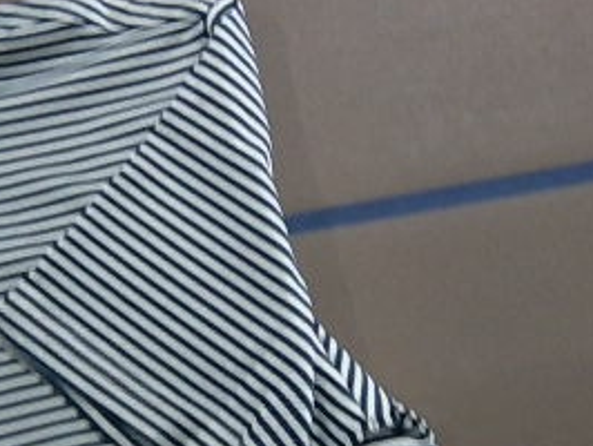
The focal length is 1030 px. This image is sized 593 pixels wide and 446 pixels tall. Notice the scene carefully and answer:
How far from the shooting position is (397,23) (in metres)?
0.486

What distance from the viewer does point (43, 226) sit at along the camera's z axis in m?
0.439

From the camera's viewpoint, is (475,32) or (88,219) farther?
(475,32)

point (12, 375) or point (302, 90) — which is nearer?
point (12, 375)

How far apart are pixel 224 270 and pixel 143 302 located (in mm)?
35

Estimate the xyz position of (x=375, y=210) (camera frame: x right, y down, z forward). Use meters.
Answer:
(0.035, -0.005, 0.454)

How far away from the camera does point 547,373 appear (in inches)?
16.70

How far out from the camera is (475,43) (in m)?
0.480

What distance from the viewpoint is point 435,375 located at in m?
0.427

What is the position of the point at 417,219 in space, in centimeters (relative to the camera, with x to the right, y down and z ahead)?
(5.3, -0.1, 45.1)

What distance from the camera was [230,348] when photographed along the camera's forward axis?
16.05 inches

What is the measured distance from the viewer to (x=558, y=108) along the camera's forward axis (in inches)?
18.34

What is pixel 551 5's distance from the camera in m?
0.484

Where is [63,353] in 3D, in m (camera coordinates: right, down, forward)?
(-0.094, 0.052, 0.410)

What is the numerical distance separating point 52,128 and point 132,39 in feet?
0.179

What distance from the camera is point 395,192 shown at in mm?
456

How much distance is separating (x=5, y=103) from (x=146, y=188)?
0.080 m

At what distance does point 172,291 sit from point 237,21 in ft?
0.423

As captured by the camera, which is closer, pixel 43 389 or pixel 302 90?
pixel 43 389

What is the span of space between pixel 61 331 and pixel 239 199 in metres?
0.091

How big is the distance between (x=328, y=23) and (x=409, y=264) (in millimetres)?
122
